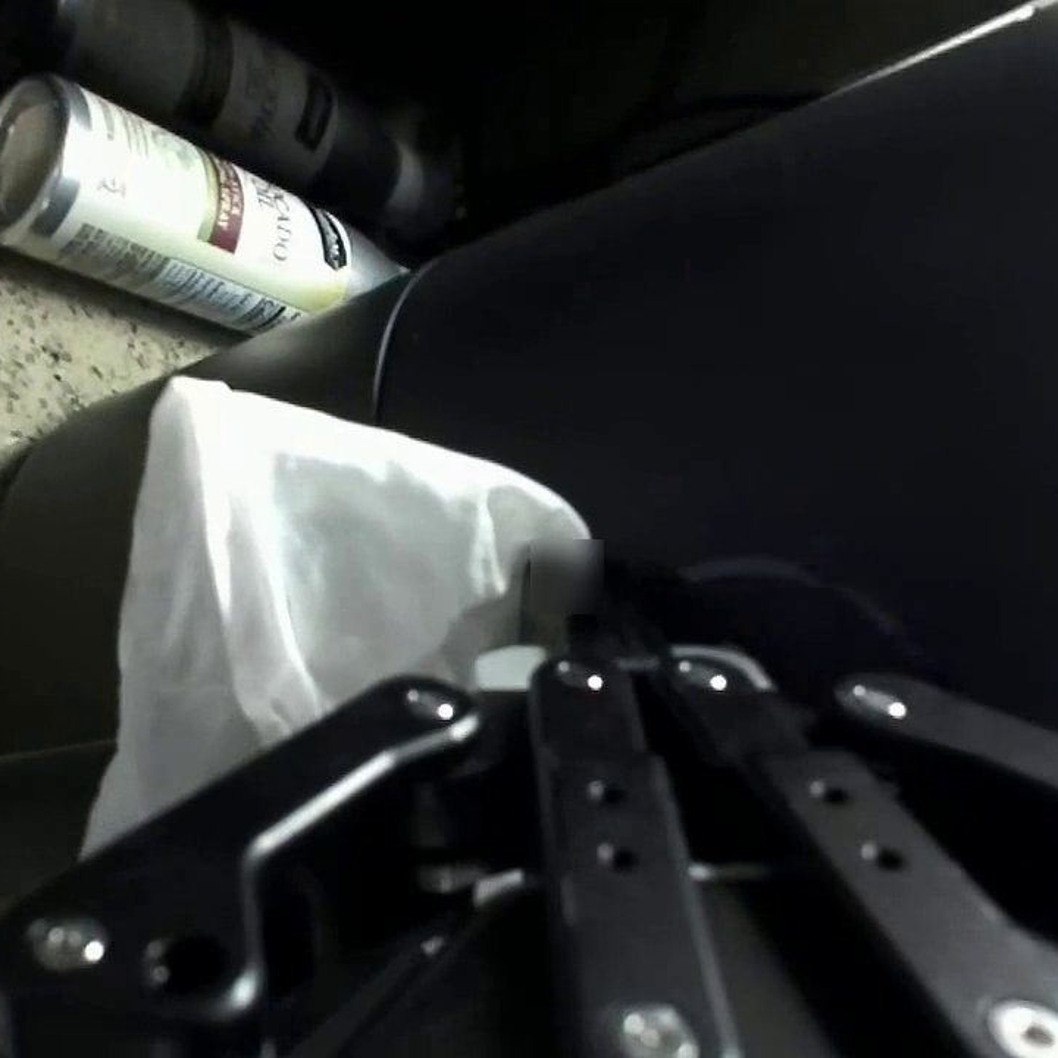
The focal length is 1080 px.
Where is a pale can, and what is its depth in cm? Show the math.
Pixel: (180, 204)
Endpoints: (140, 296), (211, 155)
Size in the image = √((211 − 140)² + (296 − 155)²) = 158 px
Actual size ≈ 5.2 cm
Distance from the camera = focal length × actual size ÷ size in the image = 1080 × 5.2 ÷ 158 = 35.5 cm
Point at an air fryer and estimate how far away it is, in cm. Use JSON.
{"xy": [813, 368], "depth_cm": 16.3}
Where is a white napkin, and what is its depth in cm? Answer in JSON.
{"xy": [343, 545], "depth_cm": 17.1}
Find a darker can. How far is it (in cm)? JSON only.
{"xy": [282, 109], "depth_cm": 39.3}
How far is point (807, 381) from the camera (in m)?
0.163
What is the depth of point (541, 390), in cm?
19.4
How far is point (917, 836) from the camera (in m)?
0.089
